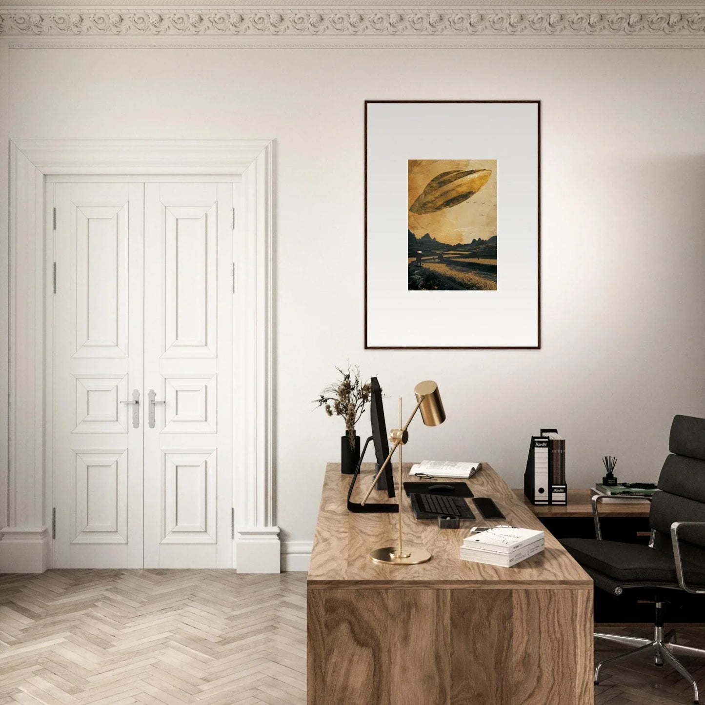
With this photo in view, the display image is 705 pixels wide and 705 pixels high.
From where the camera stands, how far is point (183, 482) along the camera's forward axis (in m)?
4.11

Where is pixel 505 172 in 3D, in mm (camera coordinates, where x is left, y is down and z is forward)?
(-925, -1087, 4000)

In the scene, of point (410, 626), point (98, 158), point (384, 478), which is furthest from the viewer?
point (98, 158)

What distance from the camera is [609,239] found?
4.01 meters

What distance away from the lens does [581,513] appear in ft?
11.1

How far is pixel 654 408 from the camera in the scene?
403cm

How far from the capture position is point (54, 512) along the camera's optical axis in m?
4.10

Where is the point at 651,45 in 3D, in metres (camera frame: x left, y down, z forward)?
(-1.80, -1.84, 3.98)

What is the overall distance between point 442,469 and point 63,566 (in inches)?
98.2

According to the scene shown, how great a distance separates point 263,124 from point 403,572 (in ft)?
9.74

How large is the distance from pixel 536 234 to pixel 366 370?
132 centimetres

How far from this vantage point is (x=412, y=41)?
3973mm

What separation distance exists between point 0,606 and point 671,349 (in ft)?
13.4

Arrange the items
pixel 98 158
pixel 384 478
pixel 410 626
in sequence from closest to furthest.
pixel 410 626, pixel 384 478, pixel 98 158

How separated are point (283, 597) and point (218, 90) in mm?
2974

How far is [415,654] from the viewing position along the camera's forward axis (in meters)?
1.85

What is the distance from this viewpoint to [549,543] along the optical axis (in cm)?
221

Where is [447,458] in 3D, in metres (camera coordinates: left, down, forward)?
(-0.58, 0.65, 4.04)

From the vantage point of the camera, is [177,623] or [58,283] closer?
[177,623]

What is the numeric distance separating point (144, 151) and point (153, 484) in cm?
202

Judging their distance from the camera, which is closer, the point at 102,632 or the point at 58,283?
the point at 102,632

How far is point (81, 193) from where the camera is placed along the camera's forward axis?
407 centimetres
